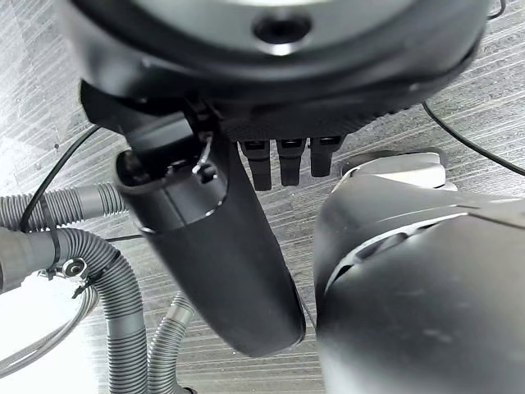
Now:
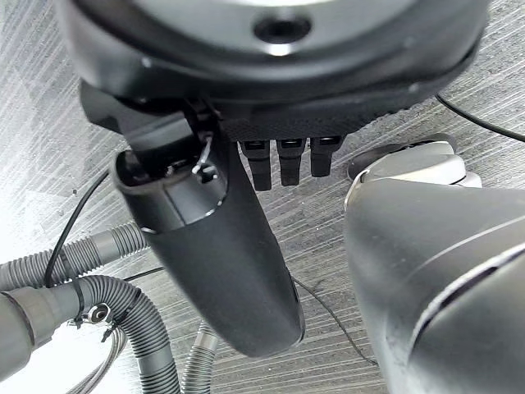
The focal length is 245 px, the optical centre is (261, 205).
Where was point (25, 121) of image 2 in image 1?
[13, 62]
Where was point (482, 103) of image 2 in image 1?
[478, 125]
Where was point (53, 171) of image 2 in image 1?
[36, 120]
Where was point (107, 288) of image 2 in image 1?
[86, 244]
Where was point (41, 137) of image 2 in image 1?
[28, 82]
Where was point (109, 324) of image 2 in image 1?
[83, 281]
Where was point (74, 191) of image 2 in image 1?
[55, 146]
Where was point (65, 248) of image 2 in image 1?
[46, 195]
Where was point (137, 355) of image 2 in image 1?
[107, 316]
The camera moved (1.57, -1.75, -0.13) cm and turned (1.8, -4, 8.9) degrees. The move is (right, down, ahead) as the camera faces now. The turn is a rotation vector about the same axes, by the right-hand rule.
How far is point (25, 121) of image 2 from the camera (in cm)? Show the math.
In image 1: (13, 62)
Lens distortion: too large to triangulate
Depth by eye ~ 87.5 cm
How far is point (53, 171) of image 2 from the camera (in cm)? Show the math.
In image 1: (36, 120)
Lens distortion: small
Corrected for the turn = (36, 120) rotated by (-1.8, 4, -8.9) degrees = (58, 165)
Disparity in y = 165 - 171 = -6 px, too small to triangulate
Depth by eye ~ 87.3 cm
